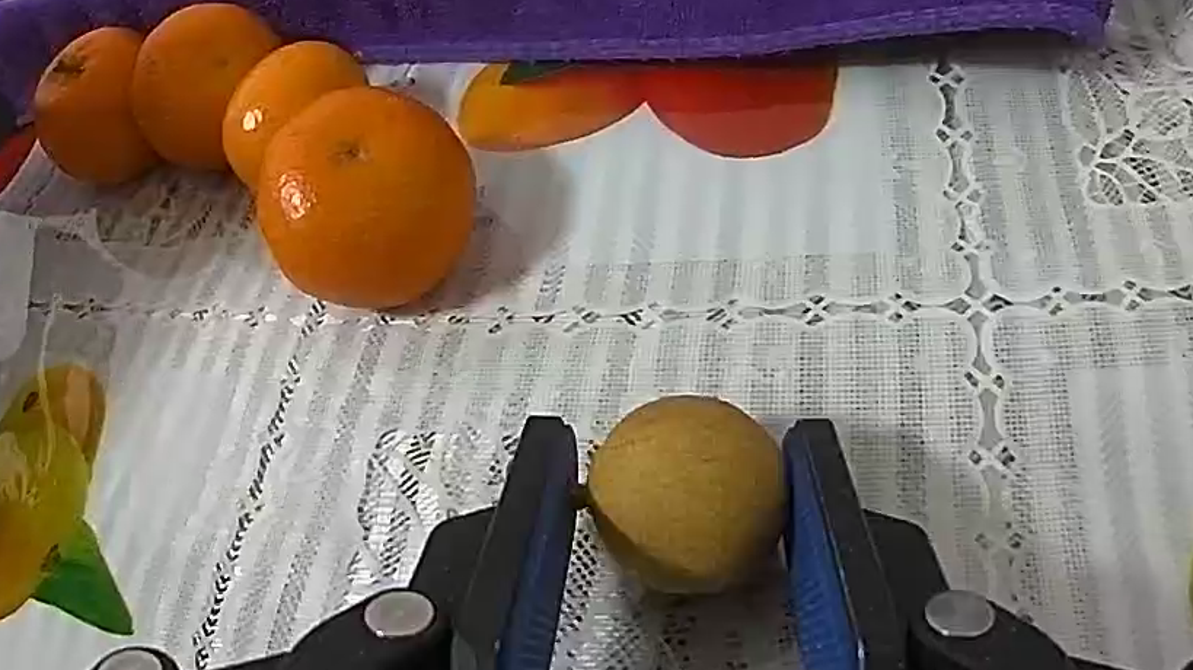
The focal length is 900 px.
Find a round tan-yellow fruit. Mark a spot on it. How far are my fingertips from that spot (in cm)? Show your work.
Where the fingertips would meet: at (684, 462), depth ~ 12.9 cm
Round tan-yellow fruit: at (688, 498), depth ~ 10.4 cm
Forward = object depth - fingertip depth = 10.4 - 12.9 = -2.5 cm
Right of the fingertips ~ 0.0 cm
Down from the fingertips ~ -0.2 cm
Distance = sqrt(forward**2 + right**2 + down**2) = sqrt((-2.5)**2 + 0.0**2 + (-0.2)**2) = 2.5 cm
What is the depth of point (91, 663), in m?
0.12
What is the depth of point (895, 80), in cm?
17.6
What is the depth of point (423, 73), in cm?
20.7
